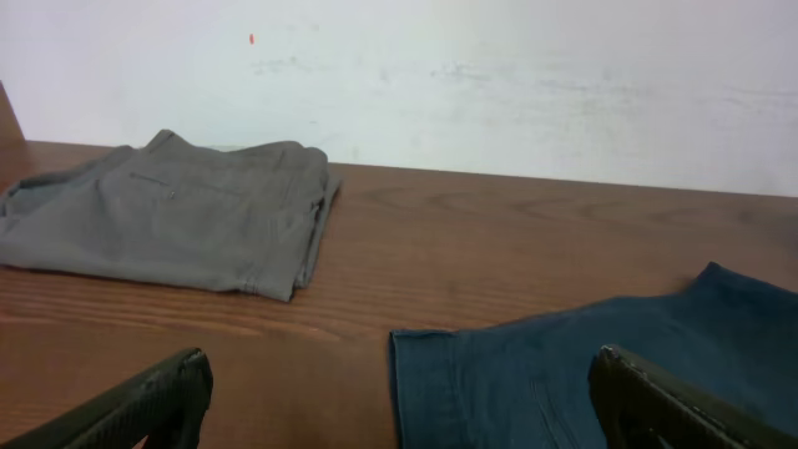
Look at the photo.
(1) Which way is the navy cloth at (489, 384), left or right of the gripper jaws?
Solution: Right
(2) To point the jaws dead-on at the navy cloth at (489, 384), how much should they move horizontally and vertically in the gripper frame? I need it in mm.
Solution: Right: 64mm; down: 159mm
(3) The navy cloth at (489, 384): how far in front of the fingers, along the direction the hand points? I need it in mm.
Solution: About 140mm
